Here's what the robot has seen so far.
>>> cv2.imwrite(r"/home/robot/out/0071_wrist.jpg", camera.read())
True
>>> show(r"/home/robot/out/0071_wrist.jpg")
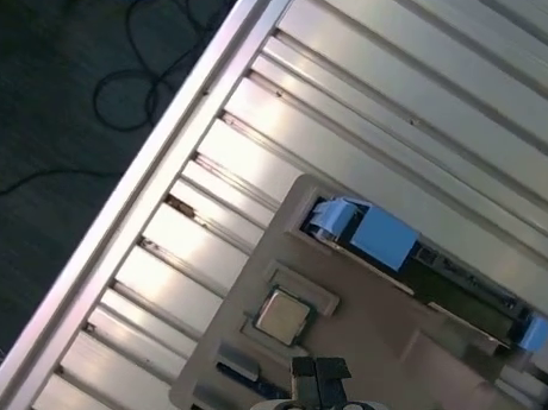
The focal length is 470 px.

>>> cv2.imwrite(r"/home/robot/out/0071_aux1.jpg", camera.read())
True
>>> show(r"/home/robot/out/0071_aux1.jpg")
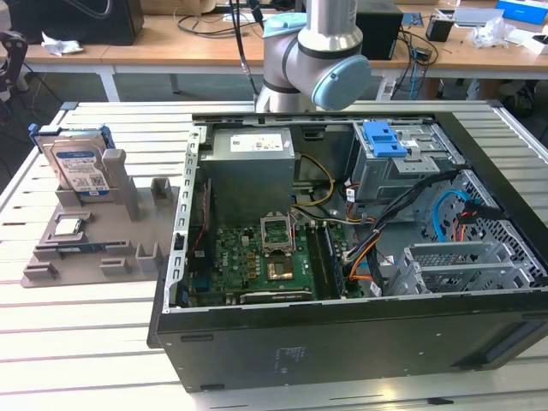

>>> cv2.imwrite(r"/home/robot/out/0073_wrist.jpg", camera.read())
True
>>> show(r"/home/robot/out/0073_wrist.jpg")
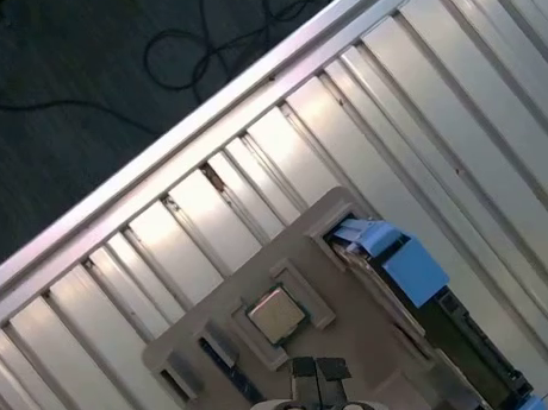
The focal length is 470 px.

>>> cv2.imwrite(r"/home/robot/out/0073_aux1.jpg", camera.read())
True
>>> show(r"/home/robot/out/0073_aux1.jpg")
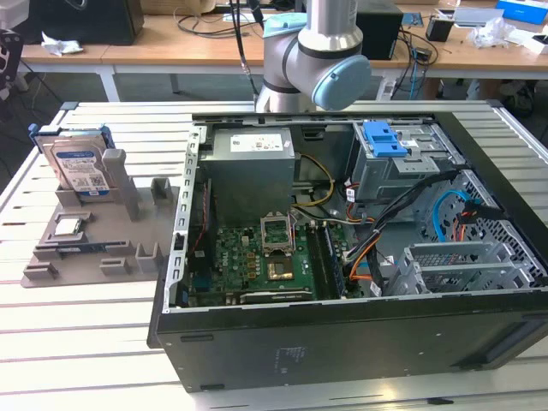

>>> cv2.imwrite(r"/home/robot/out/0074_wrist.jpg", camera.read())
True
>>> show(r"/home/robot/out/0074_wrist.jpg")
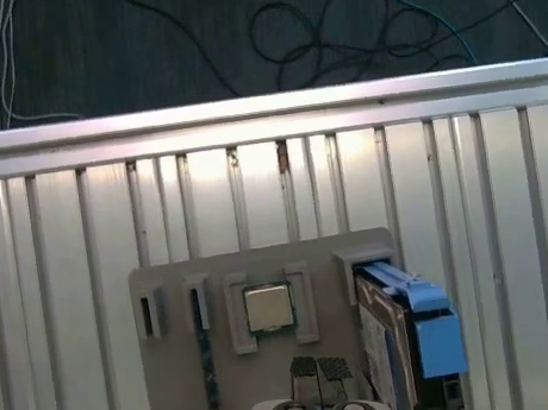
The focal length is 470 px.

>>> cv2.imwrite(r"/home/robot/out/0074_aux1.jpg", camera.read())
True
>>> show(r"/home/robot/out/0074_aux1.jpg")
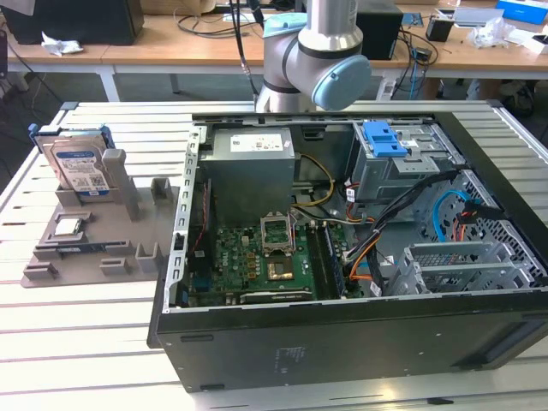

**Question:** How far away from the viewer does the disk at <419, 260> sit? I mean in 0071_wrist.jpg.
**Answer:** about 22.1 centimetres

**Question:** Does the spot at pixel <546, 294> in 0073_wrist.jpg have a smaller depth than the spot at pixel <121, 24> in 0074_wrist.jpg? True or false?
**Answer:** true

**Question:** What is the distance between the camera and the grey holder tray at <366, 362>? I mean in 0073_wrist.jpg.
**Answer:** about 36.7 centimetres

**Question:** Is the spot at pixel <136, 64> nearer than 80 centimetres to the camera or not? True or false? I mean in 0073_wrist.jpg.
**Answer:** false

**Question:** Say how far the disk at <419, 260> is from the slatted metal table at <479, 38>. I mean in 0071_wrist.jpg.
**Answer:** about 24.9 centimetres

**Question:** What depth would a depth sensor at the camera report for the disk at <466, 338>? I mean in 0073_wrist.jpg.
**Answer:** about 22.2 centimetres

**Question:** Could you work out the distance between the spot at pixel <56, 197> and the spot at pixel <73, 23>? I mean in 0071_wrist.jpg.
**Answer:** about 45.5 centimetres

